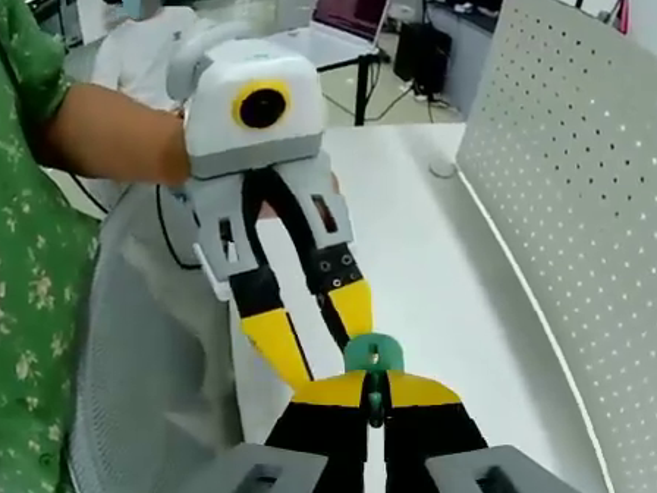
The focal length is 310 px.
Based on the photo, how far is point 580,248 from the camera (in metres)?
0.281

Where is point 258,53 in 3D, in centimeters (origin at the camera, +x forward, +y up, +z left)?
(12.6, 9.1, 3.7)

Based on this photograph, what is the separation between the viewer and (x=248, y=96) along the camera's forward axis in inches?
4.94

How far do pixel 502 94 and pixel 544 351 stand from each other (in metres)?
0.385

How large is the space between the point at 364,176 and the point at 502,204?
0.808 ft

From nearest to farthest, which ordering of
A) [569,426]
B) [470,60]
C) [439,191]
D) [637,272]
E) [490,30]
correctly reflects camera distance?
[637,272] → [569,426] → [439,191] → [490,30] → [470,60]

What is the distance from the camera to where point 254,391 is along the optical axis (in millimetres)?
332

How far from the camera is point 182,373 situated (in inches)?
13.26

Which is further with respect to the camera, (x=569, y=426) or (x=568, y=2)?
(x=568, y=2)

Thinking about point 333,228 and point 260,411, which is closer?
point 333,228

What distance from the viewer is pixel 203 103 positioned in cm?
12.2

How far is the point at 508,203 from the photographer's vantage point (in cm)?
41.6

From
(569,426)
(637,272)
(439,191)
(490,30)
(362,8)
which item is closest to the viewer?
(637,272)

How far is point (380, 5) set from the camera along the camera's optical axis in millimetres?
577

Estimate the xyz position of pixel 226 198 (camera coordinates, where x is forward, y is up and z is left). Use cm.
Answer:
(16.1, 2.5, 5.6)

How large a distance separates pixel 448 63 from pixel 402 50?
436 millimetres

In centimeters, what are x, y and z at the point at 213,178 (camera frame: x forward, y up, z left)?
(16.3, 3.7, 6.6)

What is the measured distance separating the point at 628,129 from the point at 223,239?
360mm

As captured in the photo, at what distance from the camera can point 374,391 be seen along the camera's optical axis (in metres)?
0.109

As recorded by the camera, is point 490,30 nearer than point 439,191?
No

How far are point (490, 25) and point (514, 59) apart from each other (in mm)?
2111

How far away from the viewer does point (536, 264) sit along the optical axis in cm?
36.8

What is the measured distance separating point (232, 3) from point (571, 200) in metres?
5.877
